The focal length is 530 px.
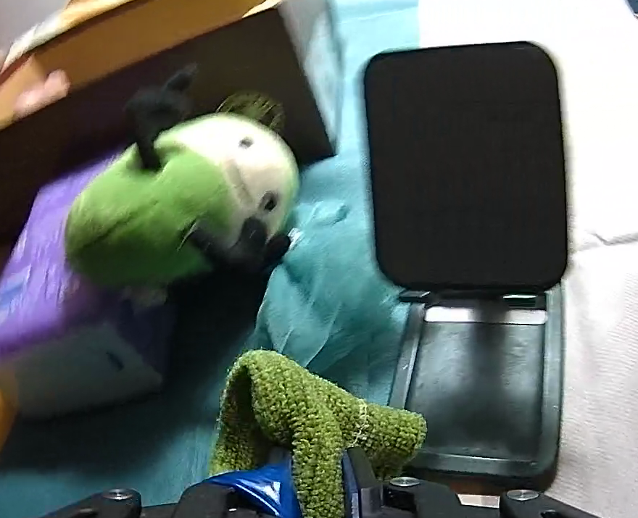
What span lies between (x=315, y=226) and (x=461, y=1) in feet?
1.135

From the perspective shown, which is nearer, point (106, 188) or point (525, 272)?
point (525, 272)

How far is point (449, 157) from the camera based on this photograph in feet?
0.563

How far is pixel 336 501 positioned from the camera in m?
0.117

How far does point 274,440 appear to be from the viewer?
0.130m

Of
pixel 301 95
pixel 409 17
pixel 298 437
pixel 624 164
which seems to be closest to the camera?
pixel 298 437

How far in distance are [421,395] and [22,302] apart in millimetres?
196

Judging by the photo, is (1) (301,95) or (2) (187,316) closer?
(2) (187,316)

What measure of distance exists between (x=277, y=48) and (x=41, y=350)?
203mm

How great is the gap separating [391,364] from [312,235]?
0.067 metres

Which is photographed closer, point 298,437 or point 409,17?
point 298,437

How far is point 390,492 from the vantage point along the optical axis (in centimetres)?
9.7

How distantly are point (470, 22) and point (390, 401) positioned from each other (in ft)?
1.222

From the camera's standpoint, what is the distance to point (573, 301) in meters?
0.221

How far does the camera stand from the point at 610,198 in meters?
0.255

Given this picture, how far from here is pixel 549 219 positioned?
163 millimetres

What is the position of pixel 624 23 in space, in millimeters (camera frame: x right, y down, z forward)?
(268, -219, 395)

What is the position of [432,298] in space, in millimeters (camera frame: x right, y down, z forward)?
(51, 18, 242)

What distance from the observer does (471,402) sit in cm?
20.1

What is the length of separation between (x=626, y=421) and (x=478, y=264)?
0.087 m

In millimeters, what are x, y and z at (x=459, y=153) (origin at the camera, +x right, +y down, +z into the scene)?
(45, -35, 170)

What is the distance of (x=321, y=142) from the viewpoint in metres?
0.338

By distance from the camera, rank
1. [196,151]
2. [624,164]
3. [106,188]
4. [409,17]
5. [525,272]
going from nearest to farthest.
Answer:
1. [525,272]
2. [106,188]
3. [196,151]
4. [624,164]
5. [409,17]
